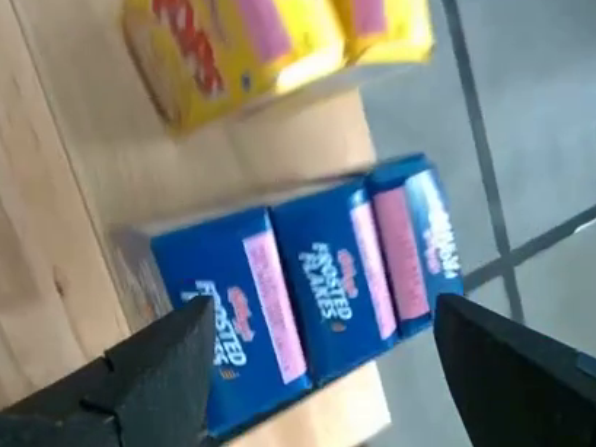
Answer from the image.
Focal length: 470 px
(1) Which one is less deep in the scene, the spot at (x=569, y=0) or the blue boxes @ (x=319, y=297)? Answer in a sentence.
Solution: The nearer one is the blue boxes @ (x=319, y=297).
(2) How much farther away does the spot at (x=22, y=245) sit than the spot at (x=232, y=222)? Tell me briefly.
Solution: Roughly 0.197m.
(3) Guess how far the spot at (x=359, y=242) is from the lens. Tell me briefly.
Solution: Depth: 0.185m.
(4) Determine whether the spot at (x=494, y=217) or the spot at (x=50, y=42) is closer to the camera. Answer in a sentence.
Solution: The spot at (x=50, y=42) is in front.
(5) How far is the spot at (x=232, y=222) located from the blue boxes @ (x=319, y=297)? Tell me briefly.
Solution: Best guess: 0.044m.
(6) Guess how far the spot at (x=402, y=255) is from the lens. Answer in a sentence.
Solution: The spot at (x=402, y=255) sits about 0.193m away.
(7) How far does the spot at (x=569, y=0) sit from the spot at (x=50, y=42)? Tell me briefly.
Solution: Straight line: 2.487m.
